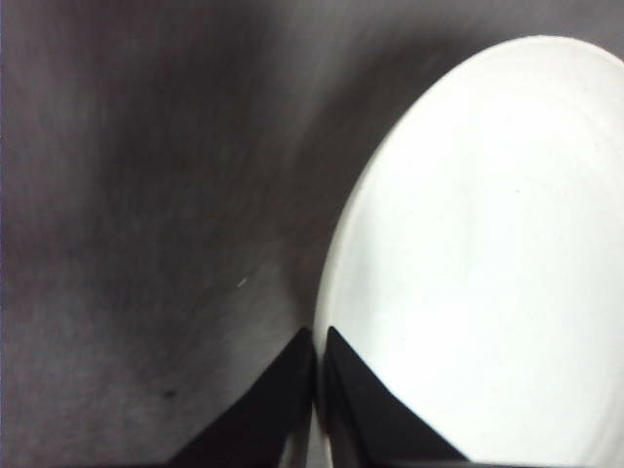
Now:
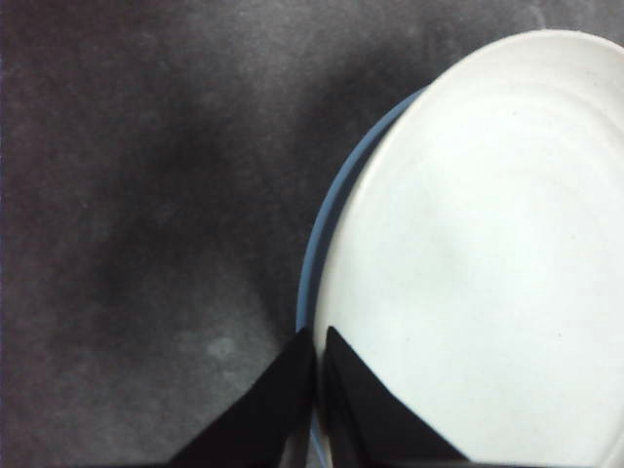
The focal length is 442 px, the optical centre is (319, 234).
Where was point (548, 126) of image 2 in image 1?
out of view
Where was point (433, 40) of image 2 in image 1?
out of view
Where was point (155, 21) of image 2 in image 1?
out of view
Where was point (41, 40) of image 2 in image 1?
out of view
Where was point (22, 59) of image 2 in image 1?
out of view
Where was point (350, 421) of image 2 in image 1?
on the gripper
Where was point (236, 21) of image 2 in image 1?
out of view
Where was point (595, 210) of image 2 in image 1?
out of view
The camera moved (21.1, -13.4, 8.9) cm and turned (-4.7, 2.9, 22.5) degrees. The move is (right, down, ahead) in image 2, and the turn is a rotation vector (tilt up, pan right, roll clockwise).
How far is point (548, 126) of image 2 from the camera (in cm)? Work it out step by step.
In image 1: out of view, so can't triangulate
Estimated depth ≈ 17.1 cm
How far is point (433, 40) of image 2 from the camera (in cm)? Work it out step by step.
In image 1: out of view, so can't triangulate
Estimated depth ≈ 19.8 cm
